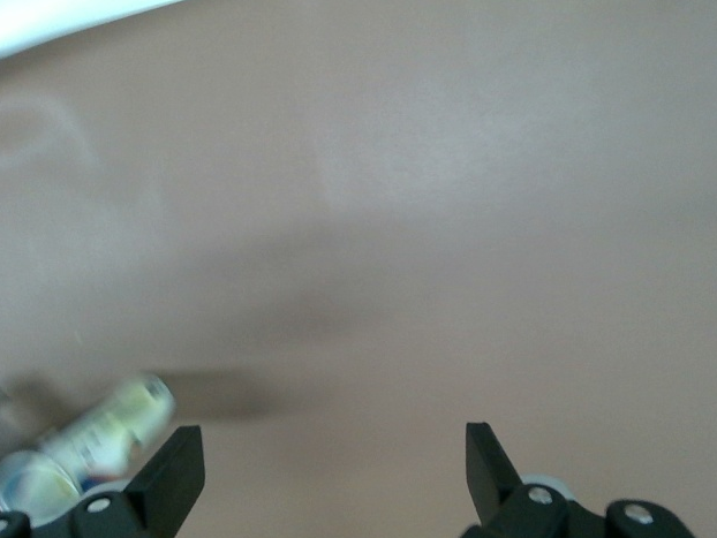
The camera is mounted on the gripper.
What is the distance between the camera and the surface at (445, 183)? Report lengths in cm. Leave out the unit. 55
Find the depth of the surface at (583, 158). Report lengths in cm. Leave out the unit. 54
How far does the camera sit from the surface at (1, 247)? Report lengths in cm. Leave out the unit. 59
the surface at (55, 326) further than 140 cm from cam nope
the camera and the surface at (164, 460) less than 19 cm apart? yep
